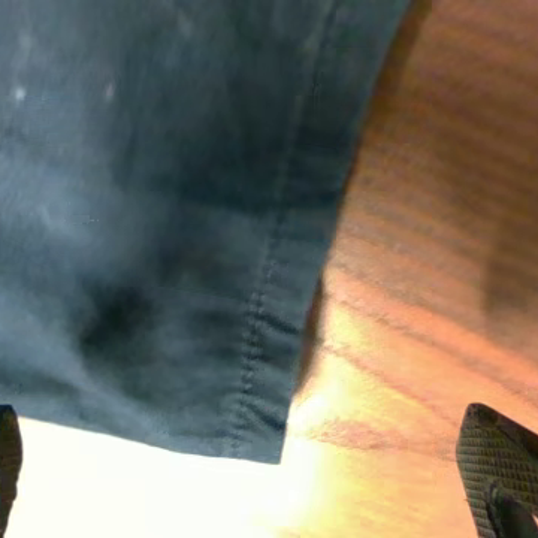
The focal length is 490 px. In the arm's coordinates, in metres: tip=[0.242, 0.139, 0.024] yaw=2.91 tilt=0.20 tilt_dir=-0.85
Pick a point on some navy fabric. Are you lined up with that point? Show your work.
Navy fabric: pixel (56, 165)
Going straight down, the gripper lands at: (258, 357)
Gap right in the image ~ -0.051 m
Gap up in the image ~ 0.050 m
Image right, in the arm's axes = (cos(yaw), sin(yaw)) = (cos(2.91), sin(2.91)) = (-0.973, 0.230)
Image up, in the arm's axes = (-sin(yaw), cos(yaw)) = (-0.230, -0.973)
Move = gap right * image right + gap up * image up = -0.051 * (-0.973, 0.230) + 0.050 * (-0.230, -0.973) = (0.038, -0.060) m
Goal = tip + move = (0.242, 0.139) + (0.038, -0.060) = (0.280, 0.079) m
Distance to move = sqrt(0.038**2 + (-0.060)**2) = 0.071 m
Lined up (within 0.02 m)? 0.071 >= 0.02, so no
